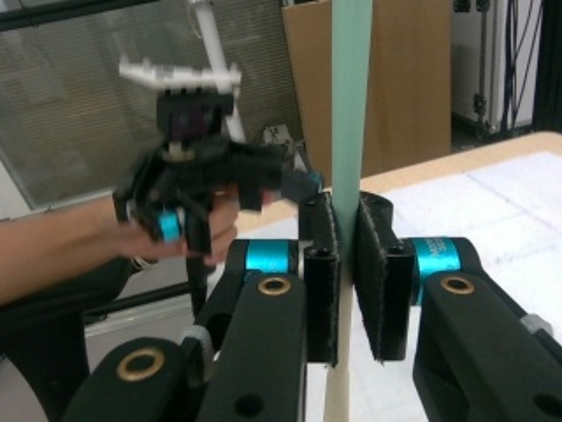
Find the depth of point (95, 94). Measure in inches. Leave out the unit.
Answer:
94
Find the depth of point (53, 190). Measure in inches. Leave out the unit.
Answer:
103
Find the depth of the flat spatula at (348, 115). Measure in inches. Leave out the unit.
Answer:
3
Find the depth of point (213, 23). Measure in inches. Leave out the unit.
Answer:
75
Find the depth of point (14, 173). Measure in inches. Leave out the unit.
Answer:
100
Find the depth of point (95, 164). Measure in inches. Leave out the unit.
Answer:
102
